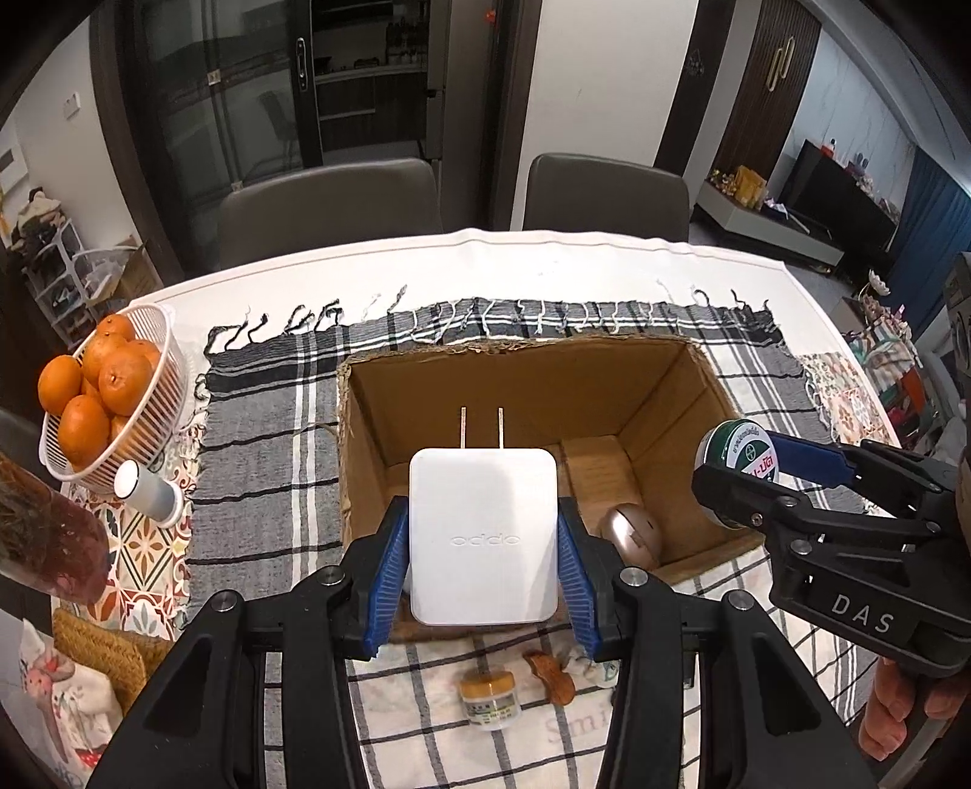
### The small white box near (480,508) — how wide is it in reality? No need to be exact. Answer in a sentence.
It's about 0.04 metres across.

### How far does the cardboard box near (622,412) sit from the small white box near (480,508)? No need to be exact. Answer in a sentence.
It comes to 0.24 metres.

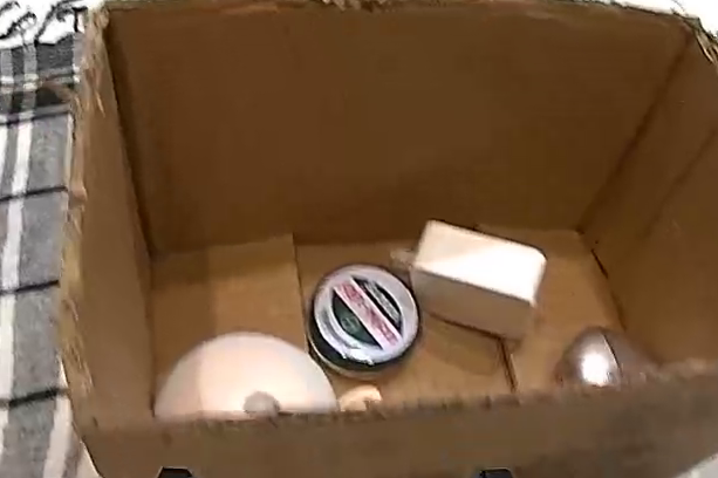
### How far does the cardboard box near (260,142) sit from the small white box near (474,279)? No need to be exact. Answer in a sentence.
It comes to 0.10 metres.

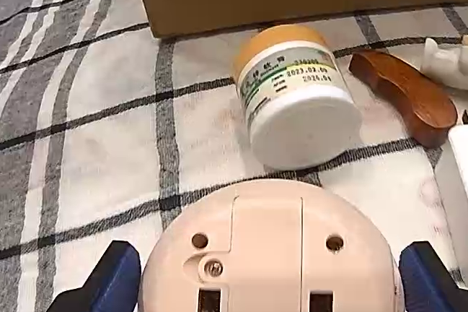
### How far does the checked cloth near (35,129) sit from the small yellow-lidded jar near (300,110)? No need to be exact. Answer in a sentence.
It comes to 0.13 metres.

